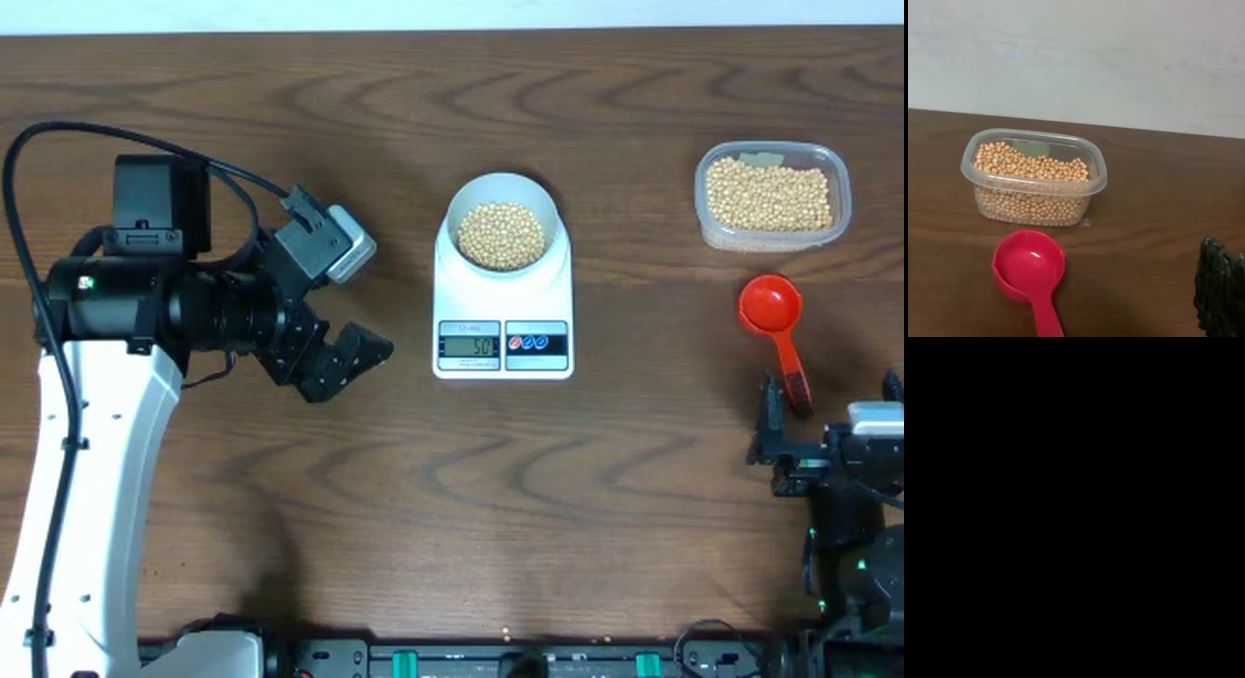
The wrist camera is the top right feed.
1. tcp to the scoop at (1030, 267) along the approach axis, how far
Roughly 15.0 cm ahead of the tips.
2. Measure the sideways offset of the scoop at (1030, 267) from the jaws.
That's 1.1 cm to the left.
